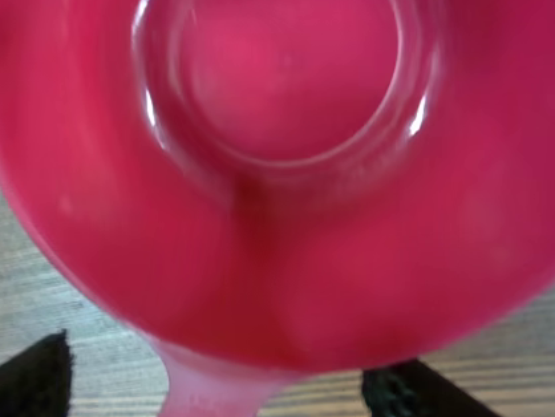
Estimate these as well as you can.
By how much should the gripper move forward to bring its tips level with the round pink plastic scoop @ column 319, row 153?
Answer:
0.029 m.
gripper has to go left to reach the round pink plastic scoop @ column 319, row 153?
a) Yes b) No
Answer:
b
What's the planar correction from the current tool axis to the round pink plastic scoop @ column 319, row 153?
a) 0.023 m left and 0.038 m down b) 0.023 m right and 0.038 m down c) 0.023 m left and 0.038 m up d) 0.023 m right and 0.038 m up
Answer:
d
